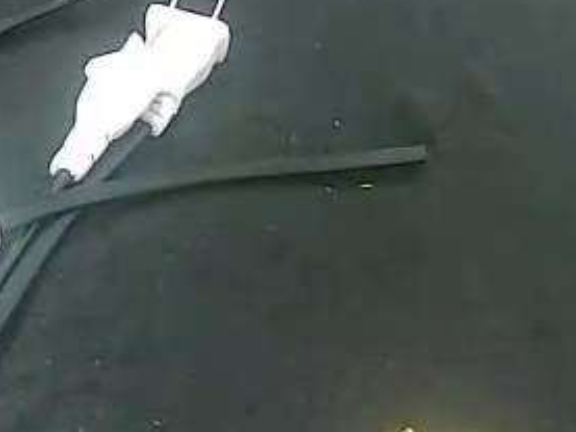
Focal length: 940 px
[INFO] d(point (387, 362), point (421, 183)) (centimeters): 6.4
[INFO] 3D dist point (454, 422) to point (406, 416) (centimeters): 1.2
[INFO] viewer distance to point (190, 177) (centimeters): 24.7
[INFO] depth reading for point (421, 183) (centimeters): 27.8
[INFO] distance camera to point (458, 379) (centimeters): 23.8
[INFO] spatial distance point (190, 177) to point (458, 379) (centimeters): 8.5
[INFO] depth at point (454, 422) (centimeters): 22.9
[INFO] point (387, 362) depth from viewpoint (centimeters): 23.4
